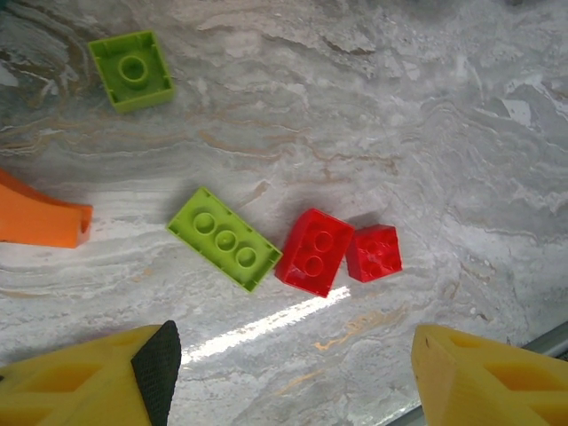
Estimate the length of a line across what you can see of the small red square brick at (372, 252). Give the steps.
Physical size ≈ 3.5 cm
Edges: (367, 226), (377, 278)
Size in the image = √((377 - 367)² + (278 - 226)²) = 53 px
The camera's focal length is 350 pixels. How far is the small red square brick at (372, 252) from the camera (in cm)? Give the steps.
Distance from the camera = focal length · physical size / size in the image = 350 · 3.5 / 53 = 23.1 cm
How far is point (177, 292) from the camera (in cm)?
20.7
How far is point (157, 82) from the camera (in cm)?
17.9
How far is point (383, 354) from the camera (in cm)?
25.8
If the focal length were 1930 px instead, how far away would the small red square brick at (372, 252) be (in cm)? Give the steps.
Distance from the camera = focal length · physical size / size in the image = 1930 · 3.5 / 53 = 127.5 cm
